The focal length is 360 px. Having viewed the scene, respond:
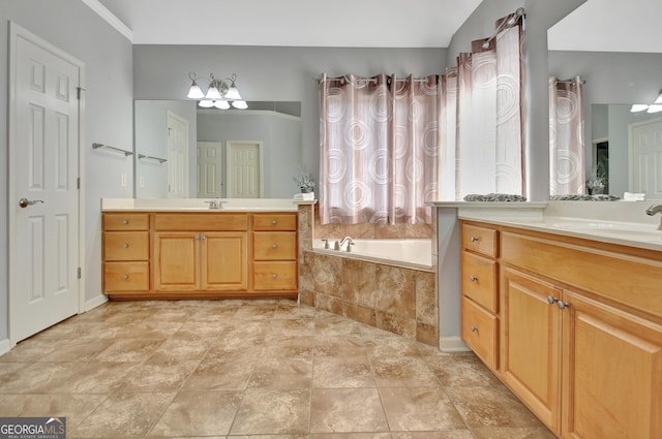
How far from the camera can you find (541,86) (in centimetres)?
219

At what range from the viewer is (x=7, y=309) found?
218 cm

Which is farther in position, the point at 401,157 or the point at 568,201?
the point at 401,157

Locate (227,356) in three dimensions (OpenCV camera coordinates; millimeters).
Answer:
(-608, 804, 2080)

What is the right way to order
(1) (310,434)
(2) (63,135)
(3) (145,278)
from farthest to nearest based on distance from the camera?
(3) (145,278)
(2) (63,135)
(1) (310,434)

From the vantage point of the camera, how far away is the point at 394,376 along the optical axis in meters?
1.84

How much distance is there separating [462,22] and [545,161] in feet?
5.88

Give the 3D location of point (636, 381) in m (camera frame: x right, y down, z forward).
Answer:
(0.79, 0.42, 0.91)

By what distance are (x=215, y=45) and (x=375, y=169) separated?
2082 millimetres

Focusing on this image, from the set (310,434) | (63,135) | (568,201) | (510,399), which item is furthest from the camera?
(63,135)

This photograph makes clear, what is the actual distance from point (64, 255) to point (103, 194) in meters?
0.69

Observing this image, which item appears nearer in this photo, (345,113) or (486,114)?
(486,114)

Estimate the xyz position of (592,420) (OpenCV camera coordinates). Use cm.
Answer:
(79, 61, 107)

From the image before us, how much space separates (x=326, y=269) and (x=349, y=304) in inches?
13.8

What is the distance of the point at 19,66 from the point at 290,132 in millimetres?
2104

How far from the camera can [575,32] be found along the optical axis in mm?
1895

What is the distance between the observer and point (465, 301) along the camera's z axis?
6.77ft

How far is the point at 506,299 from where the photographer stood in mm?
1616

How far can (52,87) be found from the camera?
254 centimetres

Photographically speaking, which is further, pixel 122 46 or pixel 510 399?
pixel 122 46

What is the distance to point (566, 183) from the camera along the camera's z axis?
1.97 meters

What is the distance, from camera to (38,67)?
2420 millimetres

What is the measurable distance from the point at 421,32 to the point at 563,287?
3.00 m
